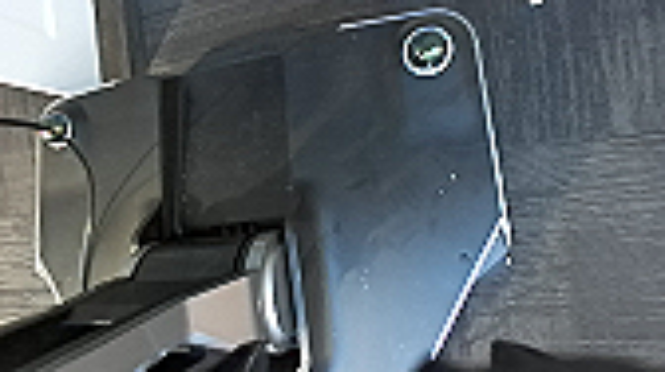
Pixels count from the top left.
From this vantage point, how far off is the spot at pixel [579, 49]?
599 millimeters
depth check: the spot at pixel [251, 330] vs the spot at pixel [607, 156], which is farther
the spot at pixel [607, 156]
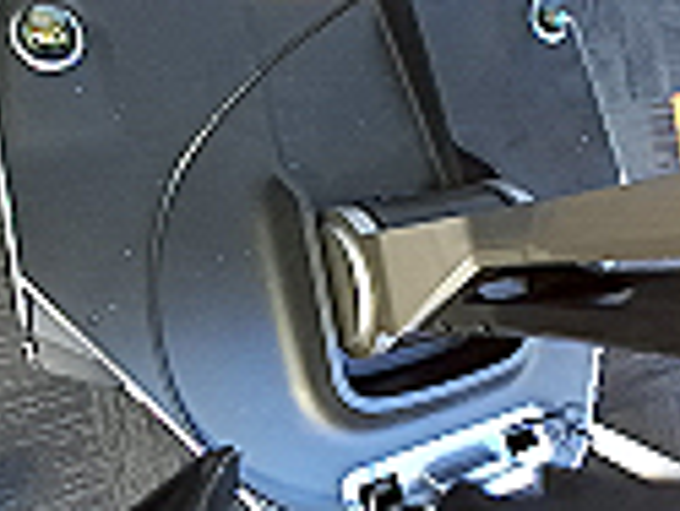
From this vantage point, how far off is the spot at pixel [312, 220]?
403 millimeters
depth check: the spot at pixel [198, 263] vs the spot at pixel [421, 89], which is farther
the spot at pixel [421, 89]
